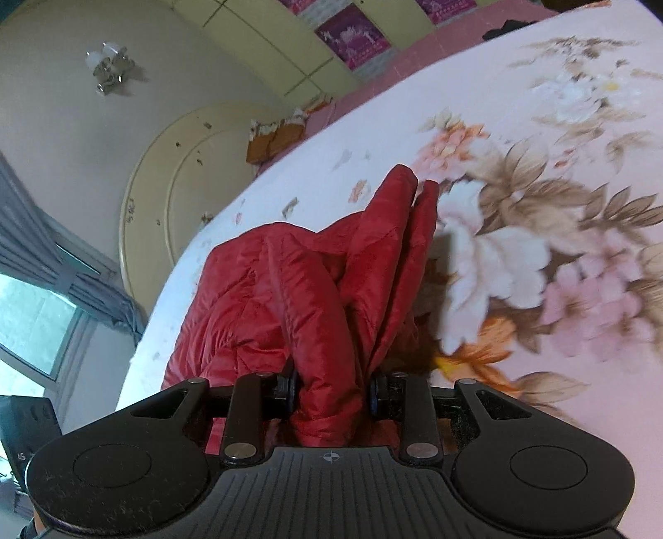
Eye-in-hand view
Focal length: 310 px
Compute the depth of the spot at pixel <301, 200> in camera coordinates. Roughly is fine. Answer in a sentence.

The spot at pixel <301, 200> lies at roughly 45 cm from the camera.

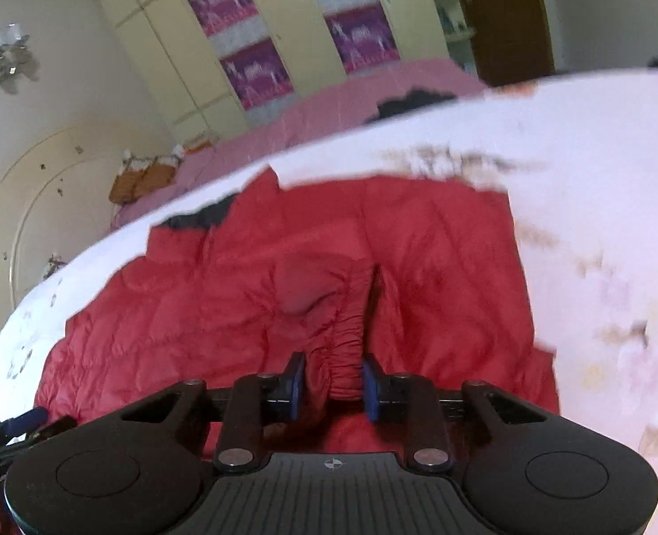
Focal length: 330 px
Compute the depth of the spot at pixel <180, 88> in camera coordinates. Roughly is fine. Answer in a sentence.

The spot at pixel <180, 88> lies at roughly 192 cm from the camera.

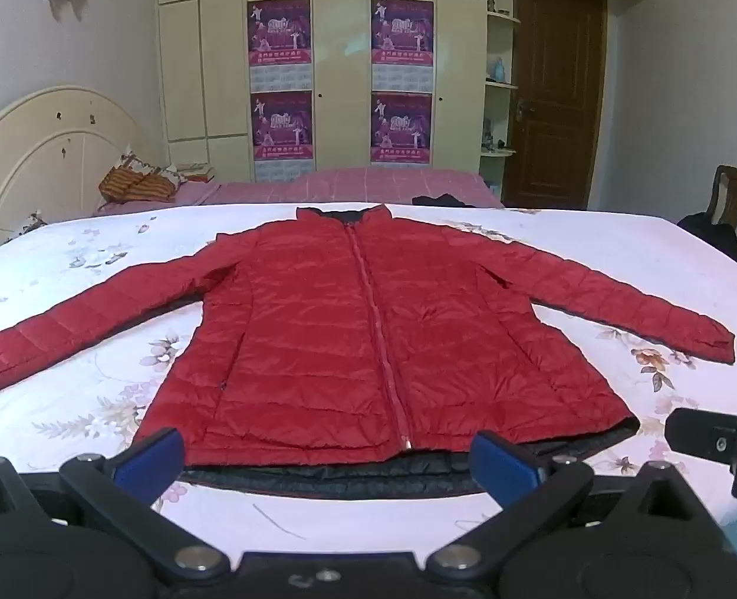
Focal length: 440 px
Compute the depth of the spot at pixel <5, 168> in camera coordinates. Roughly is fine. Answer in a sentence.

The spot at pixel <5, 168> lies at roughly 108 cm from the camera.

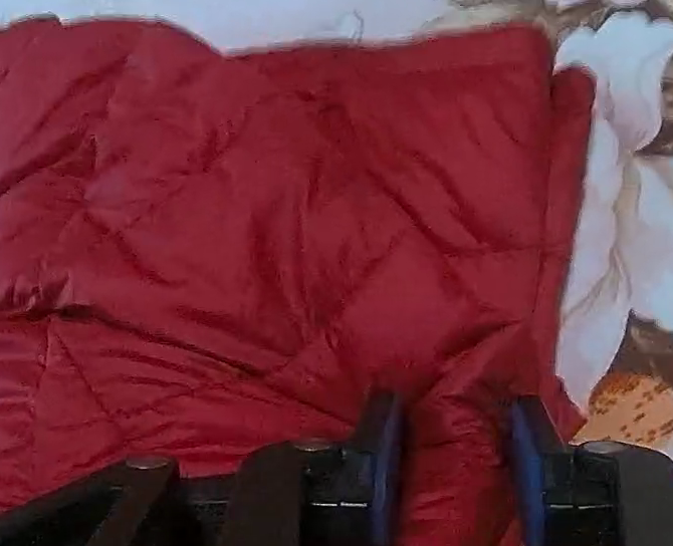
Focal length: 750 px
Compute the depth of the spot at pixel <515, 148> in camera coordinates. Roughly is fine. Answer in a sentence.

The spot at pixel <515, 148> lies at roughly 19 cm from the camera.

